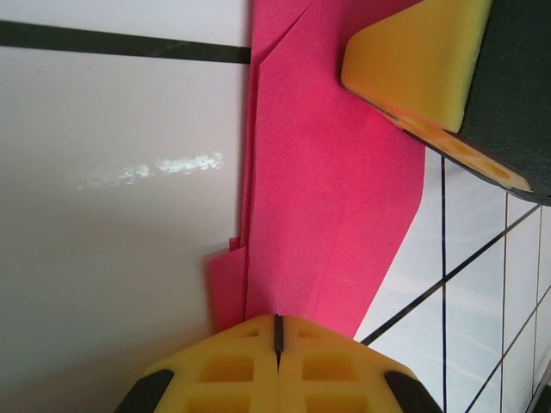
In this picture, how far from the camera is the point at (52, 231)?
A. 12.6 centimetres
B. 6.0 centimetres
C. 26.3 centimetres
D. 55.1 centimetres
B
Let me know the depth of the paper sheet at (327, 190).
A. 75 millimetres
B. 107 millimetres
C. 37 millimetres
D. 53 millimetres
B
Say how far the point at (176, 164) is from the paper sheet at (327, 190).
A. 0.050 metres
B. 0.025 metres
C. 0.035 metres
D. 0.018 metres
A
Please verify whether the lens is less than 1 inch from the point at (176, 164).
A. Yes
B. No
B
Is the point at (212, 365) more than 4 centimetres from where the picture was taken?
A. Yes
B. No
A
